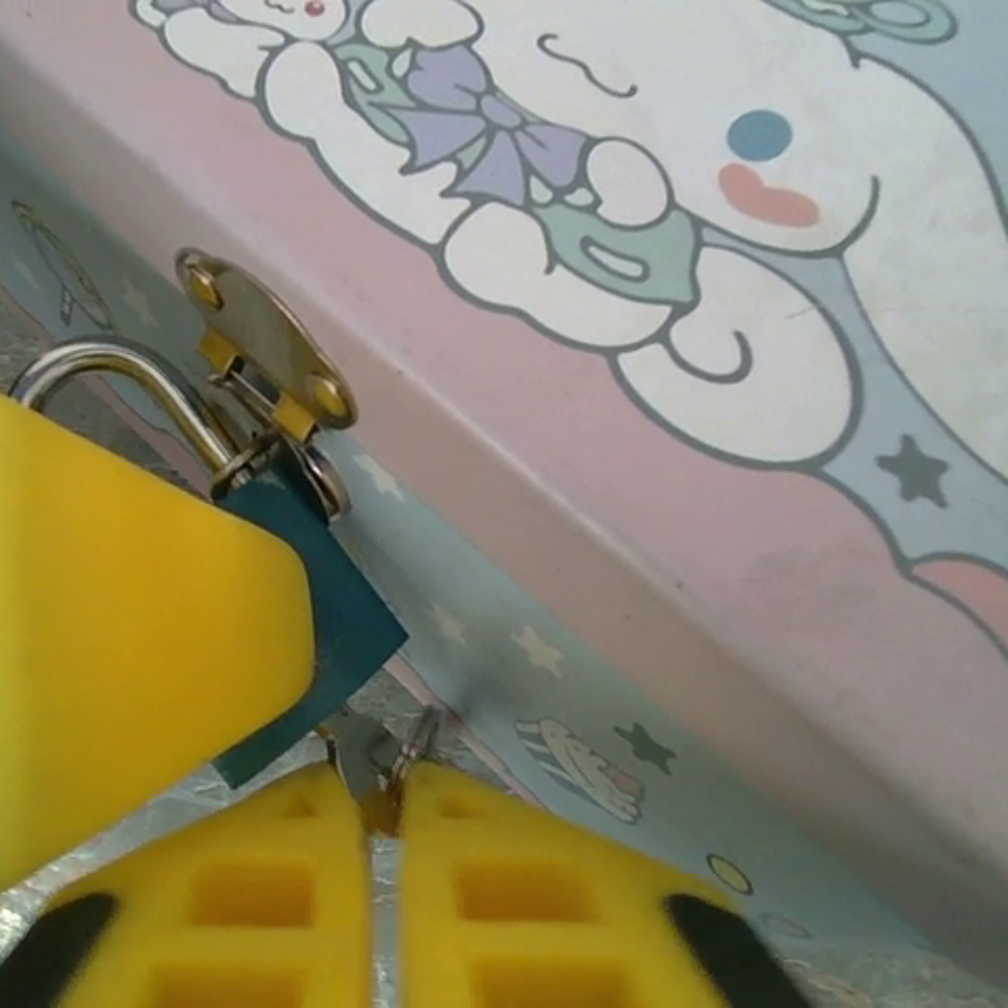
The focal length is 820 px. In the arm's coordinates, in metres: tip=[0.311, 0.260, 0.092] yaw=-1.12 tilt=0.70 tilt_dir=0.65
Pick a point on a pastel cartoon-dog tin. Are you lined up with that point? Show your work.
Pastel cartoon-dog tin: at (610, 454)
Where the gripper would land if lowered straight down: (449, 757)
Gap right in the picture: about 0.024 m
Gap up in the picture: about 0.033 m
Picture right, in the arm's axes = (cos(yaw), sin(yaw)) = (cos(-1.12), sin(-1.12)) = (0.436, -0.900)
Picture up, in the arm's axes = (-sin(yaw), cos(yaw)) = (0.900, 0.436)
Move = gap right * picture right + gap up * picture up = 0.024 * (0.436, -0.900) + 0.033 * (0.900, 0.436) = (0.040, -0.007) m
New position = tip + move = (0.311, 0.260) + (0.040, -0.007) = (0.351, 0.253) m
Length of the move = sqrt(0.040^2 + (-0.007)^2) = 0.041 m
Lined up (within 0.02 m)? 0.041 >= 0.02, so no
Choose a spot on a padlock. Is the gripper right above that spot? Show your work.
Padlock: at (328, 628)
Where the gripper would land if lowered straight down: (449, 757)
Gap right in the picture: about -0.004 m
Gap up in the picture: about 0.019 m
Picture right, in the arm's axes = (cos(yaw), sin(yaw)) = (cos(-1.12), sin(-1.12)) = (0.436, -0.900)
Picture up, in the arm's axes = (-sin(yaw), cos(yaw)) = (0.900, 0.436)
Move = gap right * picture right + gap up * picture up = -0.004 * (0.436, -0.900) + 0.019 * (0.900, 0.436) = (0.015, 0.012) m
New position = tip + move = (0.311, 0.260) + (0.015, 0.012) = (0.326, 0.272) m
Length of the move = sqrt(0.015^2 + 0.012^2) = 0.019 m
Lined up (within 0.02 m)? 0.019 < 0.02, so yes
